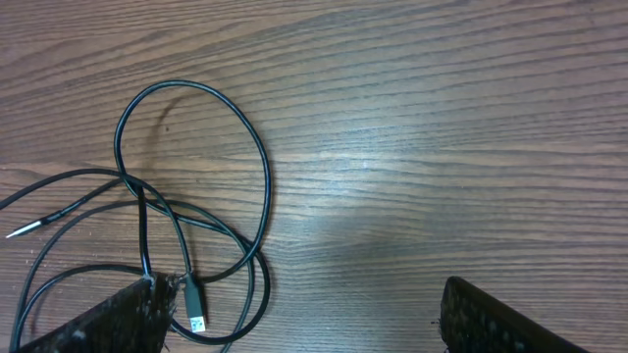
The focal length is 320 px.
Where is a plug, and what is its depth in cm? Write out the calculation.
Location: (192, 290)
Endpoints: (192, 273), (198, 332)
Apparent size = √((198 - 192)² + (332 - 273)²) = 59 px
Real size ≈ 4.9 cm
Depth = focal length × real size / apparent size = 320 × 4.9 / 59 = 26.6 cm
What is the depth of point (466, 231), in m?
0.24
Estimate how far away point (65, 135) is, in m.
0.30
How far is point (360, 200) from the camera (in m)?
0.25
